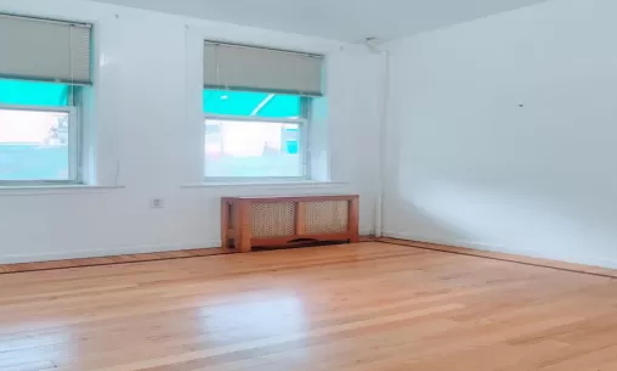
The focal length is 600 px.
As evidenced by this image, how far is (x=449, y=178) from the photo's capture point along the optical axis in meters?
5.94

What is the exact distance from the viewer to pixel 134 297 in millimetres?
3535

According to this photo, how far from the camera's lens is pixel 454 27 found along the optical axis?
5.84 meters

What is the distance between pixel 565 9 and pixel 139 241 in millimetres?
4036

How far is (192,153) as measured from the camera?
5462mm

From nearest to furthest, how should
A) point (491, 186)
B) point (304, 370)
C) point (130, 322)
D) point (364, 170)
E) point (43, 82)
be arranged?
point (304, 370) < point (130, 322) < point (43, 82) < point (491, 186) < point (364, 170)

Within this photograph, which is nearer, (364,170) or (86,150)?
(86,150)

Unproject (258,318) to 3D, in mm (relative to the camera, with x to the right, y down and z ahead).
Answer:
(-262, 683, 3112)

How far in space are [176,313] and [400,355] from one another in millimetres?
1260

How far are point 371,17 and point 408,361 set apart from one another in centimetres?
376

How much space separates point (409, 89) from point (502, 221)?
5.65 ft

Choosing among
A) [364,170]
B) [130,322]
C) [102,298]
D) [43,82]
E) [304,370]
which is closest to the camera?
[304,370]

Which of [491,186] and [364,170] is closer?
[491,186]

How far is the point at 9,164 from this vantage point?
4809 millimetres

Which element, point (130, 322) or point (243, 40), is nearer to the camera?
point (130, 322)

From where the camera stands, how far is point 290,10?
5.18 metres

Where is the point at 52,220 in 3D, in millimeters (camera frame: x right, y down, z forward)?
(-2046, 282, 4757)

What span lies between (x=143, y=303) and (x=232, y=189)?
240cm

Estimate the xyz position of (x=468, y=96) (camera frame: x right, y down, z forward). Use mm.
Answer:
(1512, -842, 5744)

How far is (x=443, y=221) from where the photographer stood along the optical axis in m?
6.01

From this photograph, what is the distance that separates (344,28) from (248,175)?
174 cm

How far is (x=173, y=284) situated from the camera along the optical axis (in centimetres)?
395

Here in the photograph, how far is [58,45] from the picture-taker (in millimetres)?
4764
